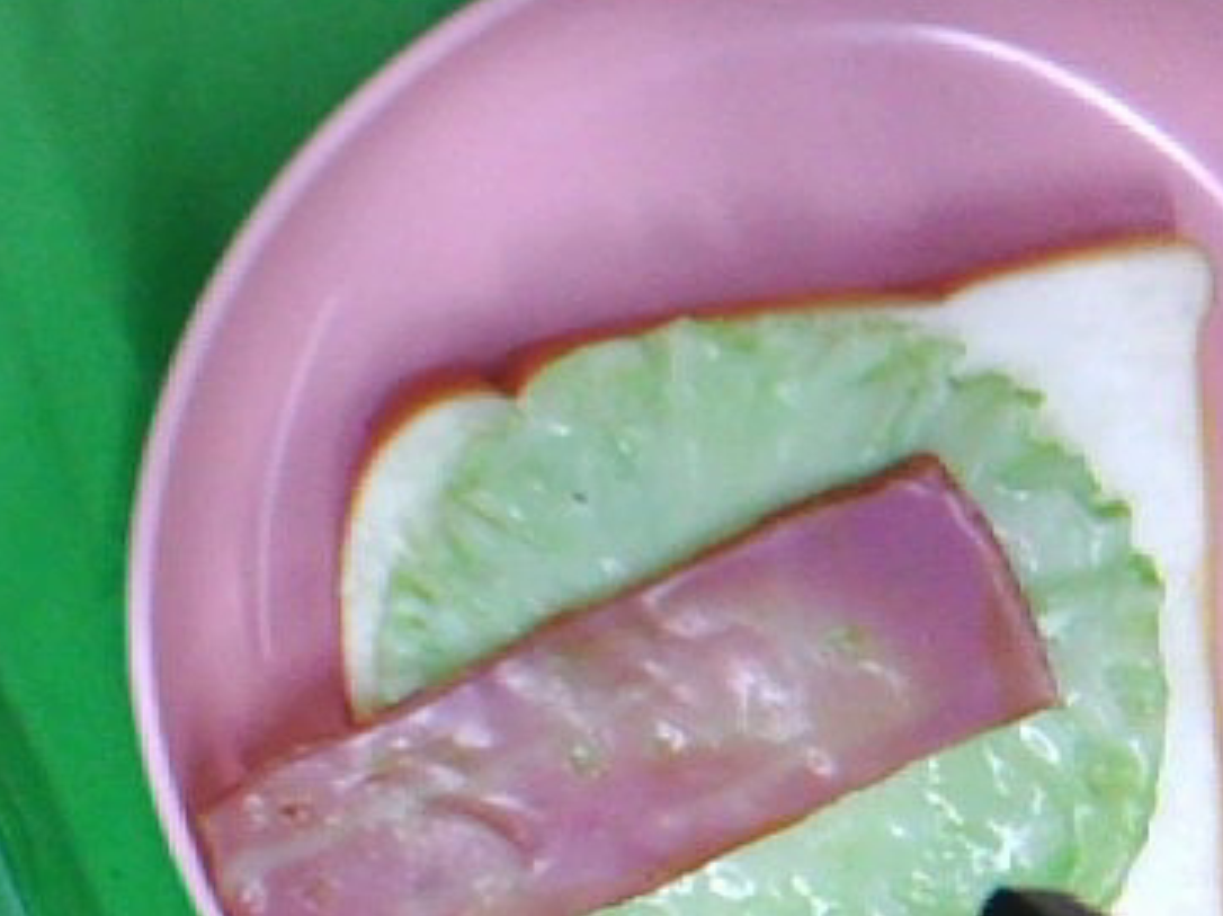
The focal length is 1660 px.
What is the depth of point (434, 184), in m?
0.249
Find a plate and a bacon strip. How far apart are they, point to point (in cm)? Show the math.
Plate: pixel (822, 86), depth ≈ 24.6 cm
Bacon strip: pixel (680, 718), depth ≈ 24.5 cm
Gap in the image plane ≈ 9.5 cm
Depth gap = 24.6 - 24.5 = 0.1 cm
Total distance = √(gap in the image plane² + depth gap²) = √(9.5² + 0.1²) = 9.5 cm
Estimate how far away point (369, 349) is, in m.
0.260
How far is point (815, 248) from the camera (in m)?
0.255
